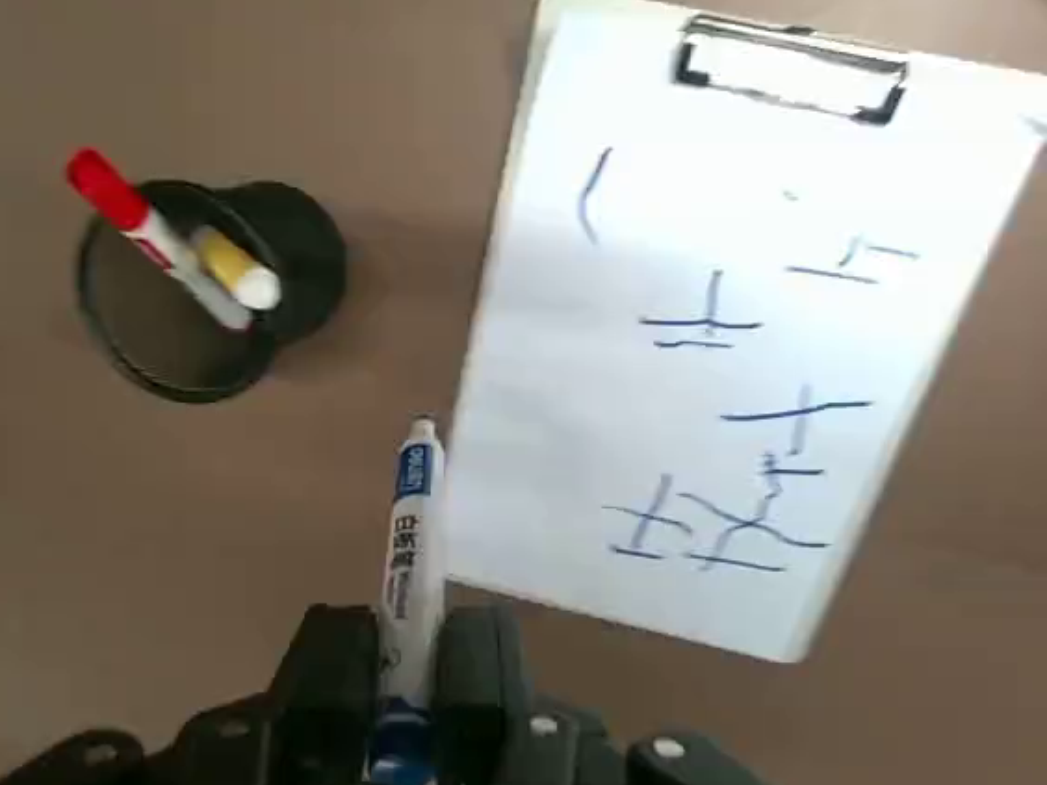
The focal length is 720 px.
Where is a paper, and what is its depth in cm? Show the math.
Pixel: (726, 284)
Opposite edges: (656, 629), (783, 108)
Size in pixels = sqrt((783 - 656)^2 + (629 - 108)^2) = 536 px
Real size: about 27.6 cm
Depth = focal length * real size / size in pixels = 720 * 27.6 / 536 = 37.1 cm
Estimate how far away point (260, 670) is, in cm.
46.9
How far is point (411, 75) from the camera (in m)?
0.332
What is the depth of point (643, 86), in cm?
31.6
